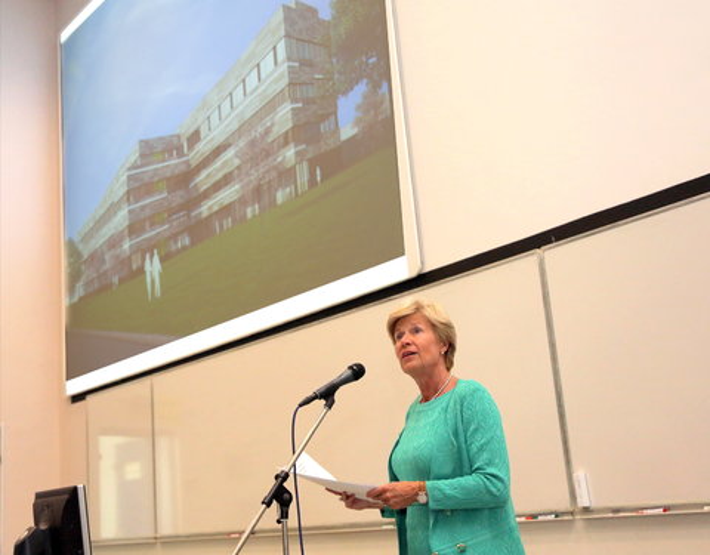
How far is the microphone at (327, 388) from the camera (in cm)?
258.0
